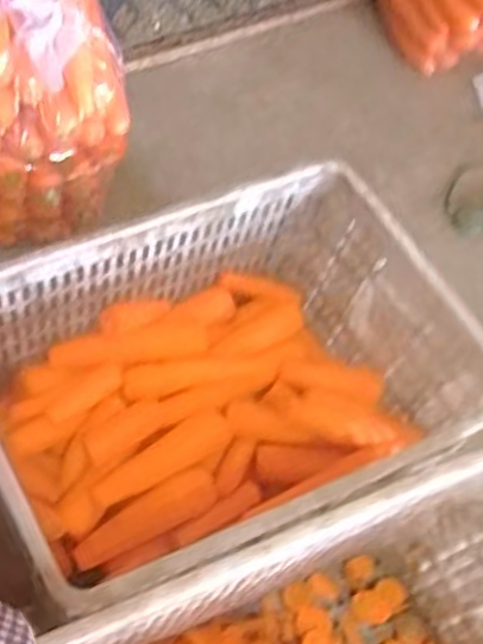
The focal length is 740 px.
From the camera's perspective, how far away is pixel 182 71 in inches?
48.67

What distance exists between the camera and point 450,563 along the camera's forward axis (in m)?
0.786

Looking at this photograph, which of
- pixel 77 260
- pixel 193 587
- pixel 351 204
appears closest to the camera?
pixel 193 587

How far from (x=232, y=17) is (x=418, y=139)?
1.196ft

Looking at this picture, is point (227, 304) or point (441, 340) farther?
point (227, 304)

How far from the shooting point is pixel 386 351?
2.940 ft

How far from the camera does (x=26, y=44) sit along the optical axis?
77.6cm

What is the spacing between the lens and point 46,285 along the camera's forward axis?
747 millimetres

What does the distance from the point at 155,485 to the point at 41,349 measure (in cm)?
20.6

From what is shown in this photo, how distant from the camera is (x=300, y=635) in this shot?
81.1 centimetres

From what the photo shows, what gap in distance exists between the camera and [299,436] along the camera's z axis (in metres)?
0.842

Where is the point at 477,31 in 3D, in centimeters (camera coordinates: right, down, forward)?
(34.8, -43.6, 124.5)

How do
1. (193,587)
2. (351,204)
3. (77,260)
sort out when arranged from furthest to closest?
1. (351,204)
2. (77,260)
3. (193,587)

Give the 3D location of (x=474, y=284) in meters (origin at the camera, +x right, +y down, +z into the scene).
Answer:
(0.324, -0.049, 1.134)

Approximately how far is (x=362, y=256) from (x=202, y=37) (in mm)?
584

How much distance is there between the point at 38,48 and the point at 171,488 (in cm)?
49.6

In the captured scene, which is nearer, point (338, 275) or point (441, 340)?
point (441, 340)

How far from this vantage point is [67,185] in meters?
0.889

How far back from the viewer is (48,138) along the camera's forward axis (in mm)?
811

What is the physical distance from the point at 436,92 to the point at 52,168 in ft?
2.388

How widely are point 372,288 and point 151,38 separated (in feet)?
2.016

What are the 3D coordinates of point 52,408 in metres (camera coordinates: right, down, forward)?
(-0.209, 0.096, 0.796)
